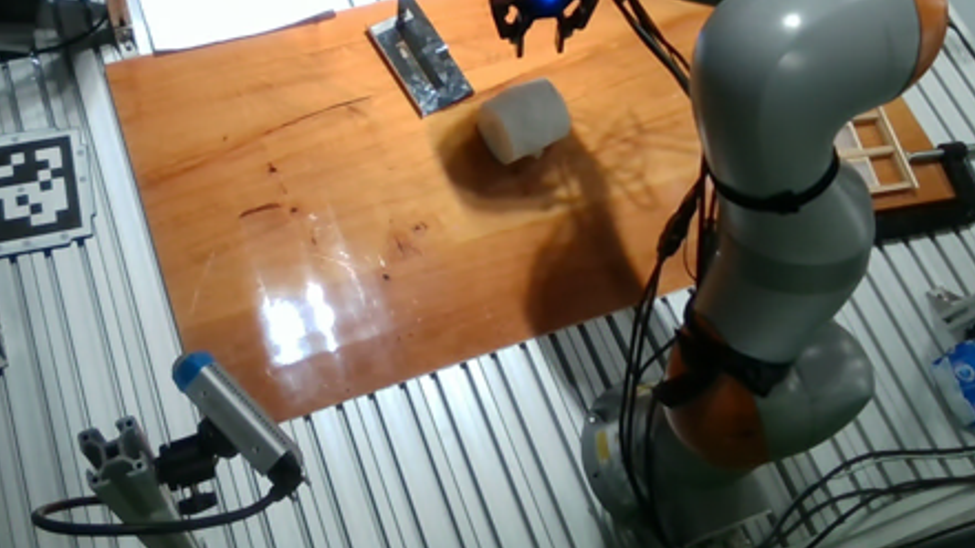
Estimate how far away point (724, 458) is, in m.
0.958
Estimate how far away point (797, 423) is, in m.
0.943
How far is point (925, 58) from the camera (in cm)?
78.5
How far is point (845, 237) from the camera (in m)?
0.849
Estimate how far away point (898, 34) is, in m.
0.762
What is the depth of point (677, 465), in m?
0.991
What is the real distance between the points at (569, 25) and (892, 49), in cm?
56.0
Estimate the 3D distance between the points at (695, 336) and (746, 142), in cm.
24.4
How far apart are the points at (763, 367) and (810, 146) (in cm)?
23.5
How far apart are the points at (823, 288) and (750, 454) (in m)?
0.187
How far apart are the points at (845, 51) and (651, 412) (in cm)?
42.7
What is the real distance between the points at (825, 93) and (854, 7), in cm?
6.9
